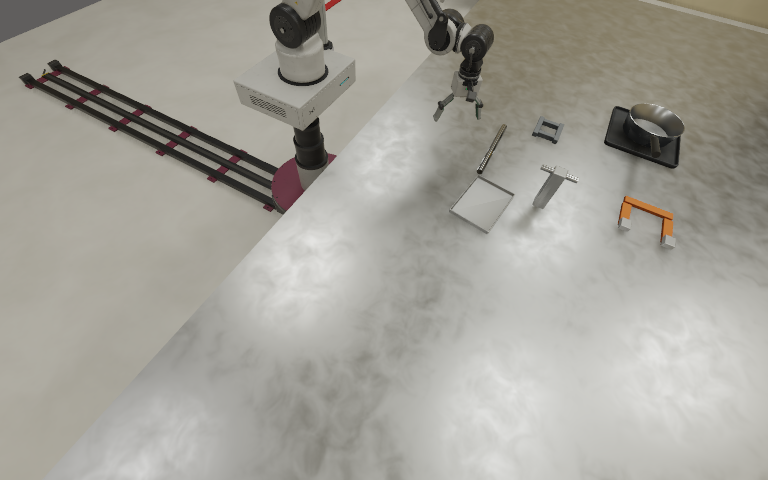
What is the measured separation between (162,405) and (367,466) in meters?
0.431

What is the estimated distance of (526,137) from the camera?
47.43 inches

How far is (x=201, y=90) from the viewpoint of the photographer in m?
2.648

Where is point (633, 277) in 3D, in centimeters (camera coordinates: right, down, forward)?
(67.1, 10.1, 91.6)

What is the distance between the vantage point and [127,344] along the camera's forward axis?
62.76 inches

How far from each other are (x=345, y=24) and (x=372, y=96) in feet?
3.811

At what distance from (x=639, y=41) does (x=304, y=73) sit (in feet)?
5.250

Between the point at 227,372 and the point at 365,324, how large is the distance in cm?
31.3

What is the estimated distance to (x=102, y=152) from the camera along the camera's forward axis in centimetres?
224.1

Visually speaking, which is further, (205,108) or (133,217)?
(205,108)

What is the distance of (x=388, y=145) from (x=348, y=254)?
1.448ft

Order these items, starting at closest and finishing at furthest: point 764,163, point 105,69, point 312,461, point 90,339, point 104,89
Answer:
point 312,461 → point 764,163 → point 90,339 → point 104,89 → point 105,69

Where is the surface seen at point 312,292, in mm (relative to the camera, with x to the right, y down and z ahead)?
(-177, 130, 843)

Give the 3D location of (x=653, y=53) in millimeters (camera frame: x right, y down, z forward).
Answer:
(1246, -862, 1576)

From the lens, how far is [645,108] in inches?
48.52

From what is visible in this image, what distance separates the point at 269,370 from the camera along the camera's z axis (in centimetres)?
73.9

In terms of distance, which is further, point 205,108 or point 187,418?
point 205,108

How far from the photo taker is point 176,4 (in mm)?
3356

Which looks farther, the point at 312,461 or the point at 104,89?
the point at 104,89

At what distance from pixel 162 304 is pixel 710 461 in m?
2.046

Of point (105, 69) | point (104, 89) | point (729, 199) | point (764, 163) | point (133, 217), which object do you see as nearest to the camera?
point (729, 199)

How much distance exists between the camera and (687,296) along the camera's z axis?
893mm

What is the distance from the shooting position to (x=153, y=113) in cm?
241.4
